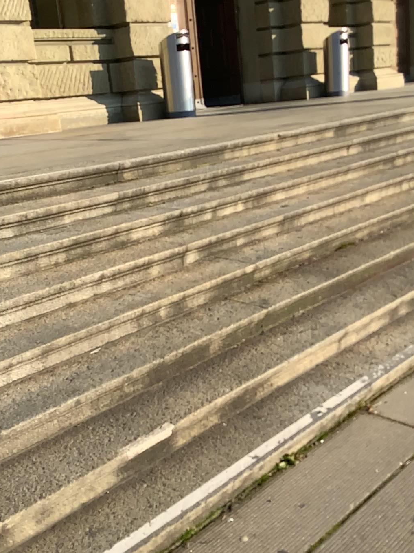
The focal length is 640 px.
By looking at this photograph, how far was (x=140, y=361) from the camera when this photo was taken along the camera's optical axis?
3011mm

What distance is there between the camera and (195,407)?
9.24 ft

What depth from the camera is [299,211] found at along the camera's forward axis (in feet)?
15.5

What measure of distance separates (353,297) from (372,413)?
37.5 inches

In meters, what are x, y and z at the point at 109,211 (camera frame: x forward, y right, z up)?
(4.14, -0.63, 0.42)

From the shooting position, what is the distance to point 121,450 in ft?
8.20

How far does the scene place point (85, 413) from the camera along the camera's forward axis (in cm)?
270

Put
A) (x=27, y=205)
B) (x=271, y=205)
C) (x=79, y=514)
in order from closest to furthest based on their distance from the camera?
1. (x=79, y=514)
2. (x=27, y=205)
3. (x=271, y=205)

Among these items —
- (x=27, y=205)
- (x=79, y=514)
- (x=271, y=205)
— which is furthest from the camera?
(x=271, y=205)

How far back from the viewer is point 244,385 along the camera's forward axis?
118 inches

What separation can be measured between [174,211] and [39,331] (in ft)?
5.17

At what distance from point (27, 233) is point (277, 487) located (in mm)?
2015

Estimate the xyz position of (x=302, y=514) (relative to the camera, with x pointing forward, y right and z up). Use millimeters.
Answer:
(2428, 353, -880)

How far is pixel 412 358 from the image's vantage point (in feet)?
11.1

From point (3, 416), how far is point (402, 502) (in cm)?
157

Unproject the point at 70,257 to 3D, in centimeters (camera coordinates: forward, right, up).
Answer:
(356, -76, 10)

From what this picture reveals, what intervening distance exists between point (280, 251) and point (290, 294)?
19.2 inches

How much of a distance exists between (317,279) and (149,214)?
1169 mm

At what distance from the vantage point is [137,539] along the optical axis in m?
2.21

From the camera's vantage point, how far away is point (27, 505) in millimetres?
2223

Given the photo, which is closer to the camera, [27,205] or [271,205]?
[27,205]

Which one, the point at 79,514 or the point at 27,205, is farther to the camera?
the point at 27,205
